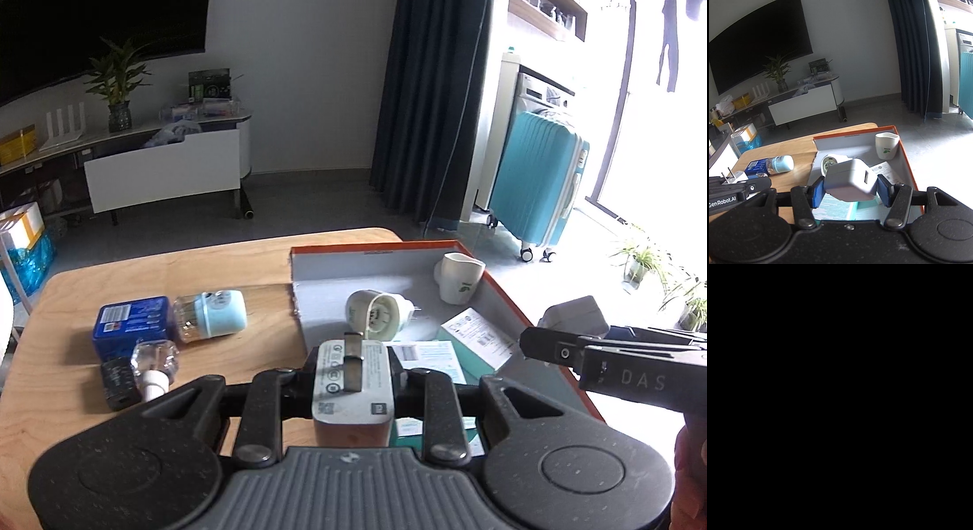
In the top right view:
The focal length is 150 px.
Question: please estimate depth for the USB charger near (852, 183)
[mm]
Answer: About 101 mm.

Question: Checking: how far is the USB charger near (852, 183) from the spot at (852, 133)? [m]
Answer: Best guess: 0.30 m.

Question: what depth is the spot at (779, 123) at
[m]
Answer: Estimated at 1.33 m.

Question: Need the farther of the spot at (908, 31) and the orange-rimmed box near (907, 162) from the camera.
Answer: Farther: the spot at (908, 31)

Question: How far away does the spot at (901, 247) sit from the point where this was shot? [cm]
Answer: It's 4 cm away.

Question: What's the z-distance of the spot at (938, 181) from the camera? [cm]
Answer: Estimated at 63 cm.

